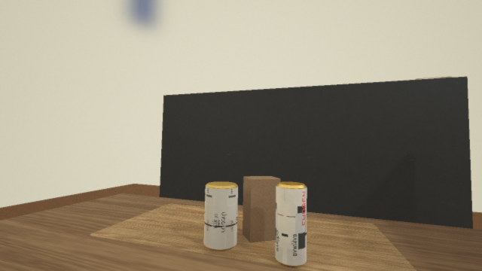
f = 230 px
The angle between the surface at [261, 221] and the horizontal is 90°.
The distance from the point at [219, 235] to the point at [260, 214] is 0.099 meters.
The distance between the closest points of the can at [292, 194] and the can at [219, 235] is 0.083 meters.
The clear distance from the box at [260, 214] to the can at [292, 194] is 0.065 meters.
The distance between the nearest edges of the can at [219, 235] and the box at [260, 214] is 0.028 meters.
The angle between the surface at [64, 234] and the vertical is 90°.
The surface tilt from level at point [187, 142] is 90°.
